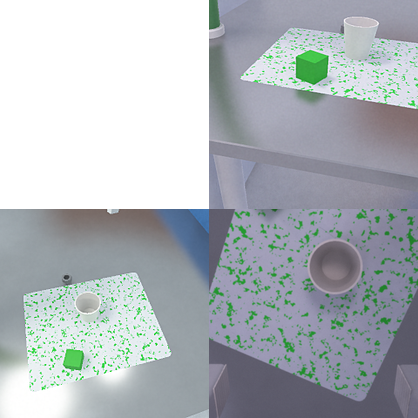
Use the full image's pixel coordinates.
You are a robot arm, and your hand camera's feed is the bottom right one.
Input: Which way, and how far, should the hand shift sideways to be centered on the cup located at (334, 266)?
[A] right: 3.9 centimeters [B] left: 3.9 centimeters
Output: [A] right: 3.9 centimeters
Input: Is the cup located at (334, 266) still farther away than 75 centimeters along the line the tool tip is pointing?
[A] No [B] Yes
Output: [A] No
